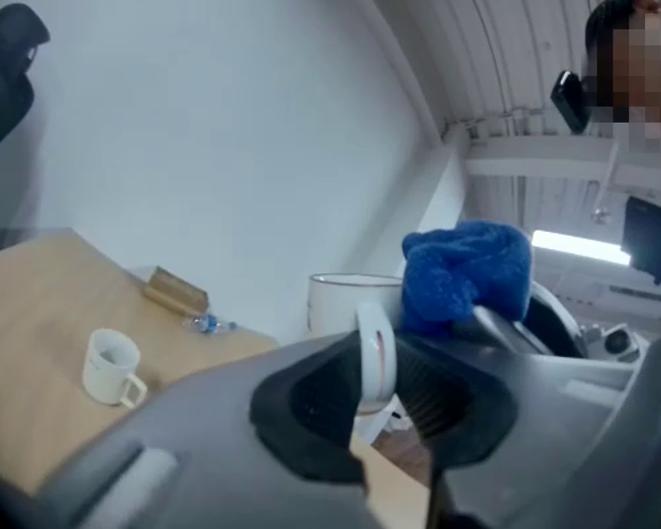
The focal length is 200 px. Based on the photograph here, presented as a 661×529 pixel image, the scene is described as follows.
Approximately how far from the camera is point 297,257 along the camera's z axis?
39.42 inches

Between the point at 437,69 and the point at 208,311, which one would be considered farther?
the point at 437,69

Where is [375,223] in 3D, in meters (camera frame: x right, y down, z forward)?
(0.285, -0.264, 1.243)

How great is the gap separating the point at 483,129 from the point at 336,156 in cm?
148.1

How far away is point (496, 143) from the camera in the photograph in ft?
3.869

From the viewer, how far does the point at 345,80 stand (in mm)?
821

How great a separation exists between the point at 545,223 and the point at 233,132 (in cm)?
307.1

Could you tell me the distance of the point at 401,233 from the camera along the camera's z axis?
3.940ft

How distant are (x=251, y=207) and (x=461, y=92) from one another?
181.1 cm

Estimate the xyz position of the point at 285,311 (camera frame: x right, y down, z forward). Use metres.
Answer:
(-0.229, 0.240, 1.038)

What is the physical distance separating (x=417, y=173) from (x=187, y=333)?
1646 millimetres

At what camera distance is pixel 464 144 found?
1.311 metres

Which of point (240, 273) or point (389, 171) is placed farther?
point (389, 171)

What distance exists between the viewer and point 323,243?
1064 mm

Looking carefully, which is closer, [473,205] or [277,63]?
[277,63]

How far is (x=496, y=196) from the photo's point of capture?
5.767 ft

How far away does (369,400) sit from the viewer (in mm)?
100
